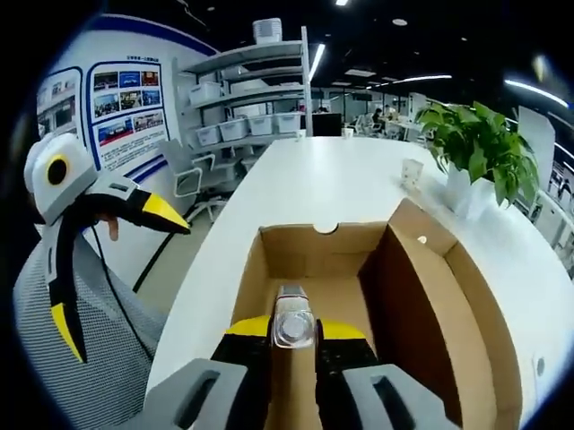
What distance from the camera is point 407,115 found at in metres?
4.611

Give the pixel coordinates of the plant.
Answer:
[480, 152]

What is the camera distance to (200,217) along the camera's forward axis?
1.962m

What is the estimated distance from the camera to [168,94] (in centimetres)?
127.3

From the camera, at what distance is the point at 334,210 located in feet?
1.334

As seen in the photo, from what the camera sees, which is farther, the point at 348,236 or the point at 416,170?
the point at 416,170

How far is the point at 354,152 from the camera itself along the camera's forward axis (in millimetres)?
863

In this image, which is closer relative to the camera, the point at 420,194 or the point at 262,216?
the point at 262,216

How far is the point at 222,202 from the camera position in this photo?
1.978 m

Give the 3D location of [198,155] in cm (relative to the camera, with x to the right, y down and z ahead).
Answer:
(-119.2, -91.8, 196.7)

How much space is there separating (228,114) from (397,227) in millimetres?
3494

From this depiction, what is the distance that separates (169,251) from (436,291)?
1.924m

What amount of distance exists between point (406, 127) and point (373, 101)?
5.590ft

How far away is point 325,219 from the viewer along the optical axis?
375 mm

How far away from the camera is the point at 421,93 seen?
3.924 m

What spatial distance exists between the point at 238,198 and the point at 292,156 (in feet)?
1.477

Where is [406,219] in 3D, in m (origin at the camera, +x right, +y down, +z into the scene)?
(0.138, -0.014, 0.208)
